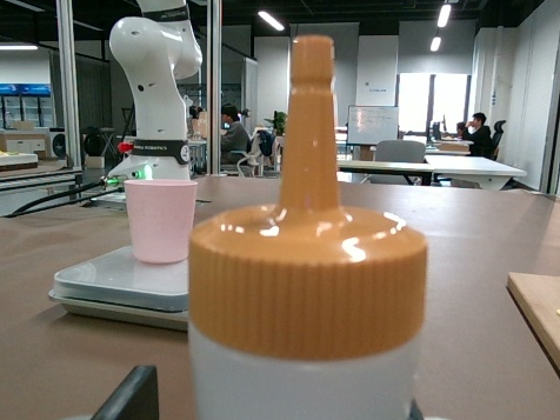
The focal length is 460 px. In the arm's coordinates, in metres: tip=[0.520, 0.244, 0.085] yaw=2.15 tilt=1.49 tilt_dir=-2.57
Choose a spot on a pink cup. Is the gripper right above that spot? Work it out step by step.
Pink cup: pixel (159, 204)
Where the gripper would land: below the picture
Error right in the picture ≈ -0.127 m
Error up in the picture ≈ 0.298 m
Picture right, in the arm's axes = (cos(yaw), sin(yaw)) = (cos(2.15), sin(2.15)) = (-0.547, 0.837)
Picture up, in the arm's axes = (-sin(yaw), cos(yaw)) = (-0.837, -0.547)
Move = error right × picture right + error up × picture up = -0.127 × (-0.547, 0.837) + 0.298 × (-0.837, -0.547) = (-0.180, -0.269) m
New position = tip + move = (0.520, 0.244) + (-0.180, -0.269) = (0.340, -0.025) m
Length of the move = √((-0.180)² + (-0.269)²) = 0.324 m
Lined up (within 0.02 m)? 0.324 ≥ 0.02, so no
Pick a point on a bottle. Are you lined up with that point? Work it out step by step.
Bottle: pixel (307, 285)
Where the gripper would land: below the picture
Error right in the picture ≈ 0.009 m
Error up in the picture ≈ -0.072 m (as if seen from straight overhead; perspective puts the point's pixel above the landing spot)
Picture right, in the arm's axes = (cos(yaw), sin(yaw)) = (cos(2.15), sin(2.15)) = (-0.547, 0.837)
Picture up, in the arm's axes = (-sin(yaw), cos(yaw)) = (-0.837, -0.547)
Move = error right × picture right + error up × picture up = 0.009 × (-0.547, 0.837) + (-0.072) × (-0.837, -0.547) = (0.055, 0.047) m
New position = tip + move = (0.520, 0.244) + (0.055, 0.047) = (0.575, 0.291) m
Length of the move = √(0.055² + 0.047²) = 0.072 m
Lined up (within 0.02 m)? 0.072 ≥ 0.02, so no
